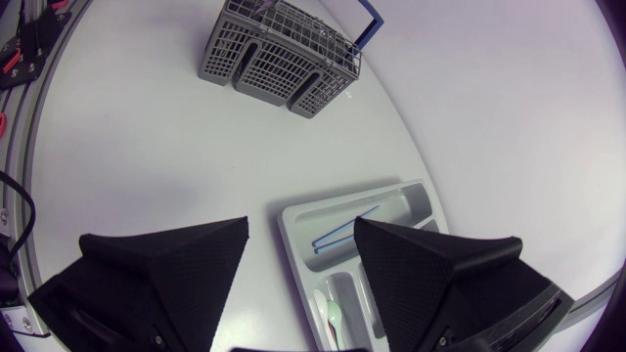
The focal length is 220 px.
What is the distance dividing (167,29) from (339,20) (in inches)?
30.22

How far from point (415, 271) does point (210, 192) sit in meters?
0.23

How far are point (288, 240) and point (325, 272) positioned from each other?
58mm

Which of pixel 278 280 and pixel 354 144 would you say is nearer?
pixel 278 280

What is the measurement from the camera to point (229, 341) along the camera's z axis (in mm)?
167

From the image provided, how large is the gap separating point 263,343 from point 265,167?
0.732 feet

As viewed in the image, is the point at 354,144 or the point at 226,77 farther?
the point at 354,144

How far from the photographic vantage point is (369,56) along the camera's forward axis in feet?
2.47

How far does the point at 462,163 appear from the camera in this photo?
0.56 metres

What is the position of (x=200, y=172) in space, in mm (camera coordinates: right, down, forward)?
(-120, 9, 237)

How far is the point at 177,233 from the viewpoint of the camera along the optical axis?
0.07 metres

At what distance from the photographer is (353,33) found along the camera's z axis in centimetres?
78.2

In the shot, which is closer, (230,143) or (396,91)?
(230,143)

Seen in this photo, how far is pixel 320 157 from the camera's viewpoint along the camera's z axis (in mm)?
367

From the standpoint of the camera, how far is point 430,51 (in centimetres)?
57.5

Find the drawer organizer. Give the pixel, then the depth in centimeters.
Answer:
(416, 199), 44.8 centimeters

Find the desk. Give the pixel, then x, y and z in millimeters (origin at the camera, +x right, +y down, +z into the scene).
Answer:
(147, 155), at (-175, -10, 204)

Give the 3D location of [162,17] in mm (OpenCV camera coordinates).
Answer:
(-271, -283, 291)

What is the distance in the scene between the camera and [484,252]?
1.60 inches
